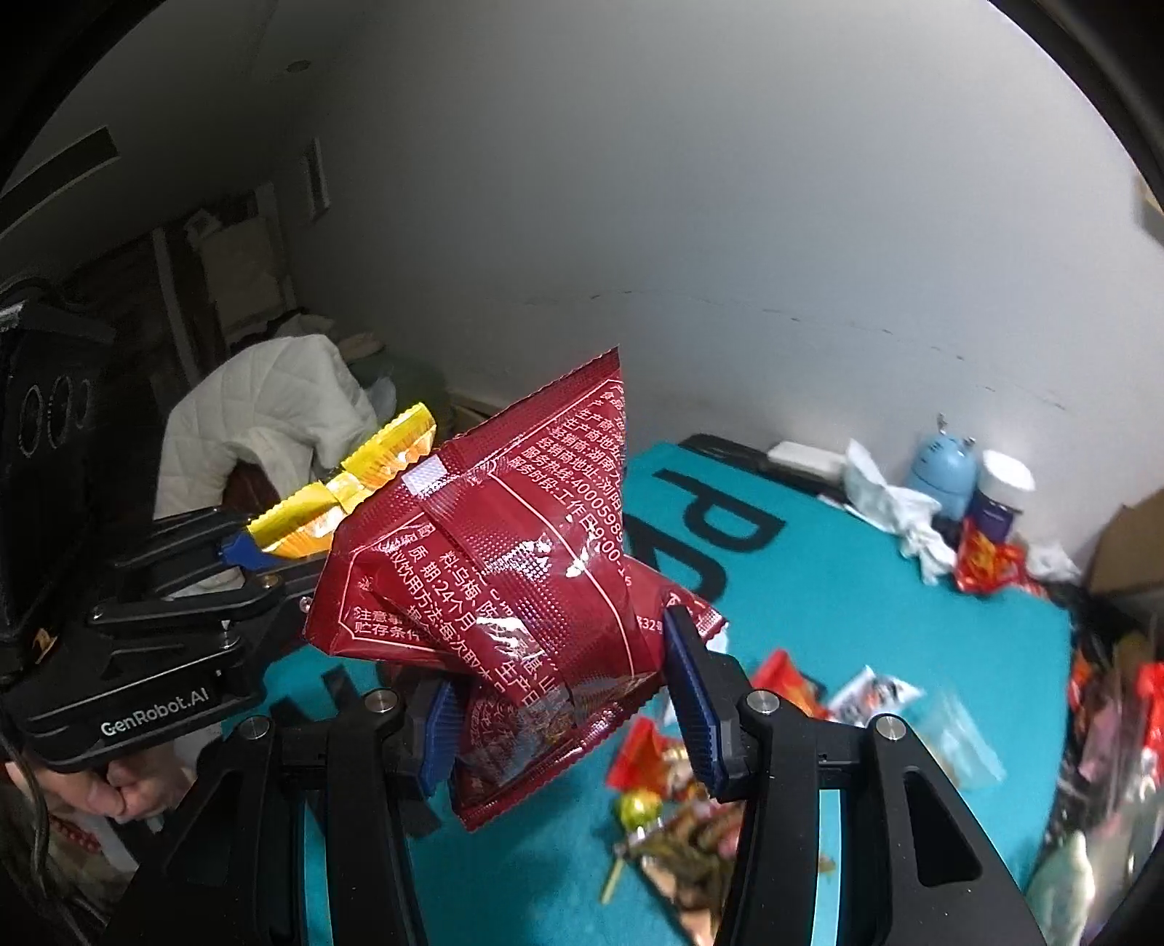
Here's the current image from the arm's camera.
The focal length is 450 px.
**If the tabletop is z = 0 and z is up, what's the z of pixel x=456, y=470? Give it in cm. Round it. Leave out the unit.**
25

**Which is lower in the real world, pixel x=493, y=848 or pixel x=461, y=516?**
pixel x=493, y=848

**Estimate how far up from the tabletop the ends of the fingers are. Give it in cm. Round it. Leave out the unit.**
19

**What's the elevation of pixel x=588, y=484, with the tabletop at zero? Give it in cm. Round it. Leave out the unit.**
24

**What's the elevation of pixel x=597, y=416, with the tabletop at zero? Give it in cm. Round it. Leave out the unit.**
25

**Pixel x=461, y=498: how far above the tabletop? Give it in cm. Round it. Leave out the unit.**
25

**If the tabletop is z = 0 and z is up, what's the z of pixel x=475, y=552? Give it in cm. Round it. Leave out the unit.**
24

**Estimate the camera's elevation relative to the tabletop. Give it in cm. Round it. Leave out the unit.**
29

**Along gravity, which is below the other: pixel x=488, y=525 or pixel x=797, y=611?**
pixel x=797, y=611

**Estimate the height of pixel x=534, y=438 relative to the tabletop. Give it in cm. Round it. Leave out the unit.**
25

